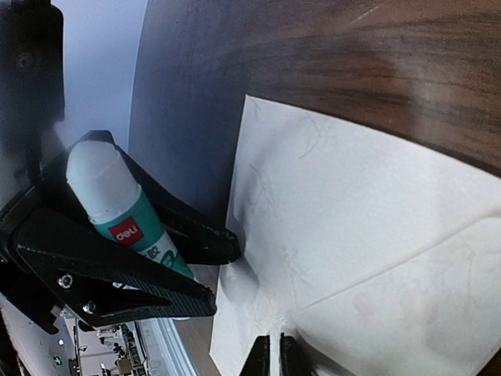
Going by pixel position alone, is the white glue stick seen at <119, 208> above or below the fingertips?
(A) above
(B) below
A
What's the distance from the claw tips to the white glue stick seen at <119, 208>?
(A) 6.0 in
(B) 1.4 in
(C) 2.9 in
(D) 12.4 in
C
